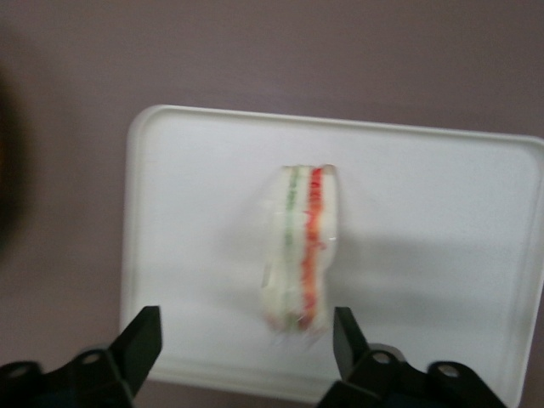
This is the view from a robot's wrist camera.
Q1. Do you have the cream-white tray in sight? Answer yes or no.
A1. Yes.

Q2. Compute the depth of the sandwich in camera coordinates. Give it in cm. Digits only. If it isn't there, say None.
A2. 25.7

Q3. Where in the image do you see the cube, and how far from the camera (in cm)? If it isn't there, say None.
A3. None

